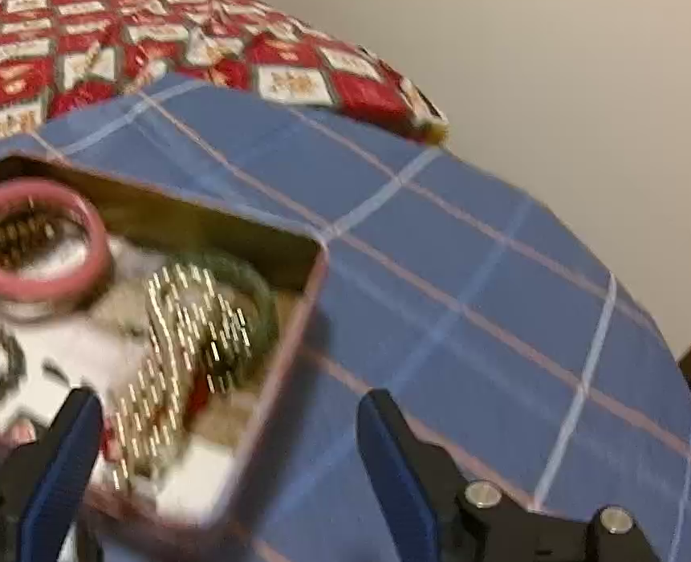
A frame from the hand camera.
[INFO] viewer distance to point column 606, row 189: 1193 millimetres
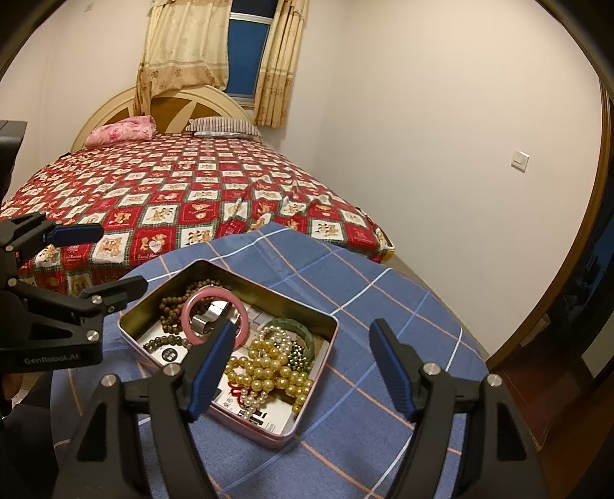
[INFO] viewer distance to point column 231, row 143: 1431 millimetres
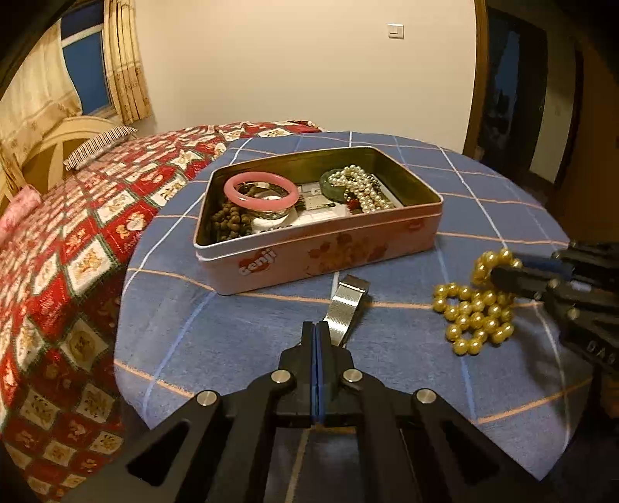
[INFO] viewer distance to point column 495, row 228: 220 millimetres
